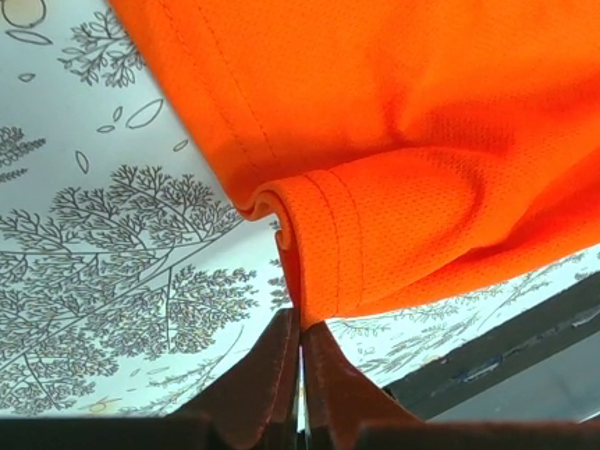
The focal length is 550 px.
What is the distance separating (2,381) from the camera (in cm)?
19.4

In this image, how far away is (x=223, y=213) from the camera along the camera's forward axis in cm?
17.4

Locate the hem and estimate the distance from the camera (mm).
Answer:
(323, 245), 138 mm

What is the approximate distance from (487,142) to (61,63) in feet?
0.40

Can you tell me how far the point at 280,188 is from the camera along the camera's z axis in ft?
0.45

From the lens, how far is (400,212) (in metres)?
0.15

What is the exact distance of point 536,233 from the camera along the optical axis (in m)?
0.20

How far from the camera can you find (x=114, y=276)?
0.18 meters

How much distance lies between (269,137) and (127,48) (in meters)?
0.04

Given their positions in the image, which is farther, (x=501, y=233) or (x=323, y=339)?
(x=501, y=233)

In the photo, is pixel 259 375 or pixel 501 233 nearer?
pixel 259 375

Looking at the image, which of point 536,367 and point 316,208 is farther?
point 536,367

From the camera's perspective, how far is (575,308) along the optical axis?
37.4 cm

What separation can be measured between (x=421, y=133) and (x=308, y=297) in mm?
68

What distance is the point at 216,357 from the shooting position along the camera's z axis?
239 millimetres

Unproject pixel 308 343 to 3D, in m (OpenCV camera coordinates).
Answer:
(0.002, 0.025, 0.115)

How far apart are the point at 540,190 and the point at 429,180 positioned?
5.4cm

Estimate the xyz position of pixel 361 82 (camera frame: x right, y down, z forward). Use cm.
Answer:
(1.7, -3.9, 15.4)
